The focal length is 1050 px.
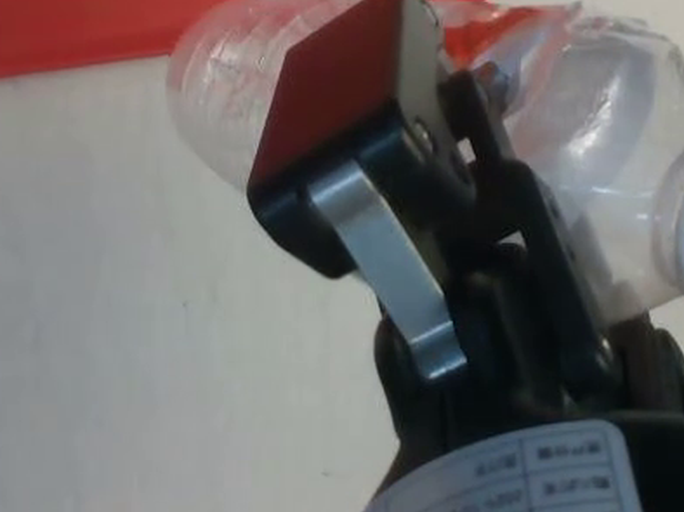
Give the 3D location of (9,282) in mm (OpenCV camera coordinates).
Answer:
(-174, 14, 561)

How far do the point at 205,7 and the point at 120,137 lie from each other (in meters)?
0.079

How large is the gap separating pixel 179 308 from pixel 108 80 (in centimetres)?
13.7

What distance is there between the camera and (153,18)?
20.26 inches

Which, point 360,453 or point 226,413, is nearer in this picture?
point 226,413

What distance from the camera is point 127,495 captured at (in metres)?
0.647

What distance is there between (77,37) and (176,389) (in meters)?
0.215

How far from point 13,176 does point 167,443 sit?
193 mm

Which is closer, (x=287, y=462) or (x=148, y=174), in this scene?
(x=148, y=174)

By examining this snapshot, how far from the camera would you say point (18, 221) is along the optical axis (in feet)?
1.794

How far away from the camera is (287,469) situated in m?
0.671

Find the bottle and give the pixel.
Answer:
[599, 221]

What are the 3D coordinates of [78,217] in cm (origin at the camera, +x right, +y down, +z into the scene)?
(-13.7, -2.0, 55.4)

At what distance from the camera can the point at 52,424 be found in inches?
23.99

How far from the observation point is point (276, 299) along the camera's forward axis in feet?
1.999

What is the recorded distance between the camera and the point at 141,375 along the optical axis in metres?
0.610

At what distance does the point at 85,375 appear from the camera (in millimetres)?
600

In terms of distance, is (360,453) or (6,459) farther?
(360,453)
